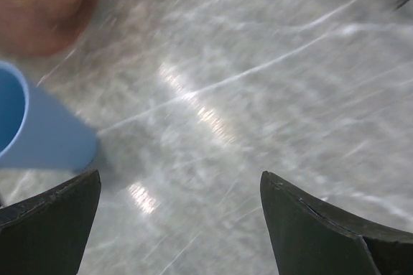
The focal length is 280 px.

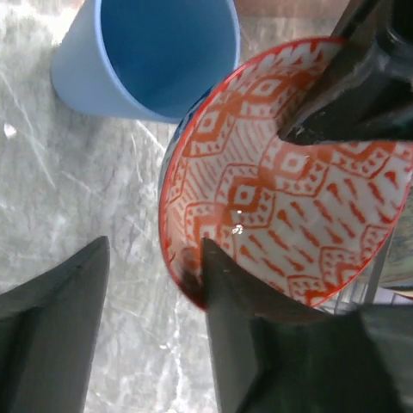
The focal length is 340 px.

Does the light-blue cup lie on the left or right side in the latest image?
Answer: left
